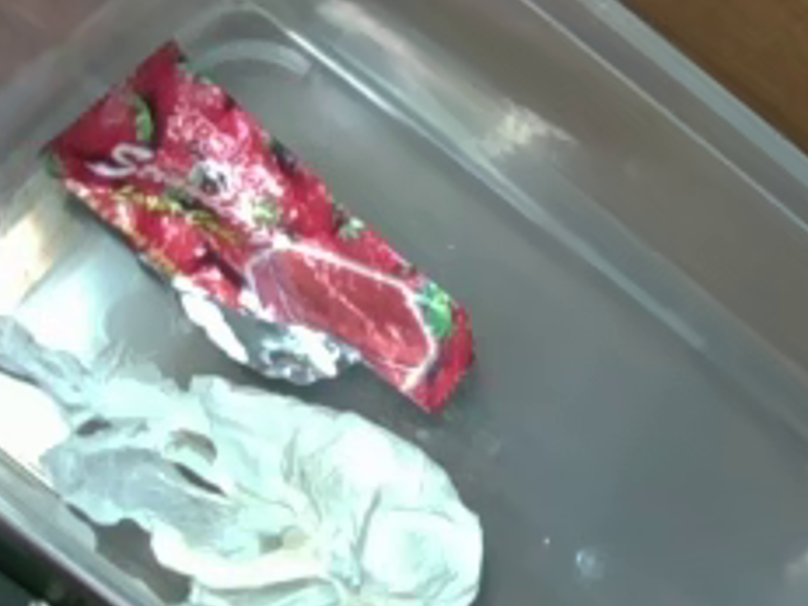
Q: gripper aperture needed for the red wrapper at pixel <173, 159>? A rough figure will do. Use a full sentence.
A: The real width of the red wrapper at pixel <173, 159> is roughly 5 cm.
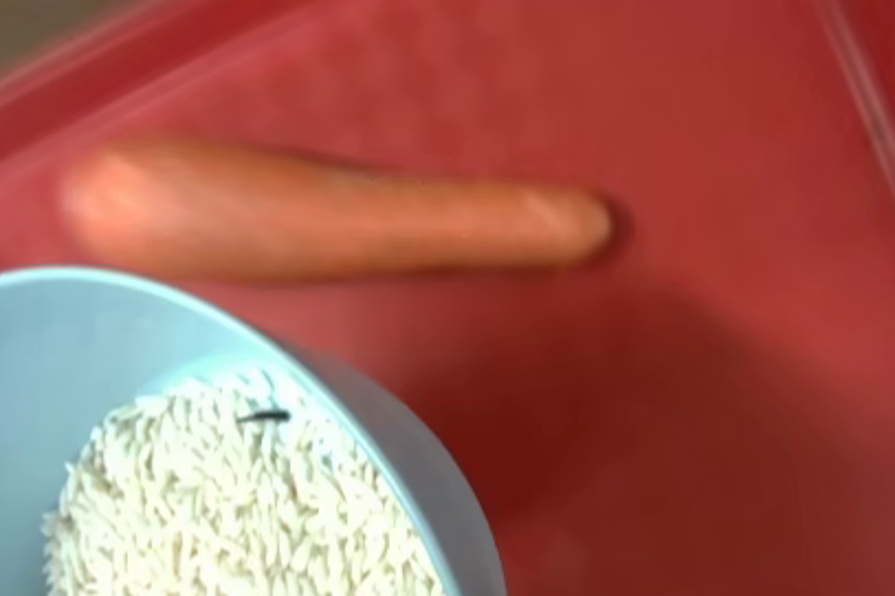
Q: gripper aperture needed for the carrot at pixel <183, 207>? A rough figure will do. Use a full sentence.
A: The real width of the carrot at pixel <183, 207> is roughly 3 cm.
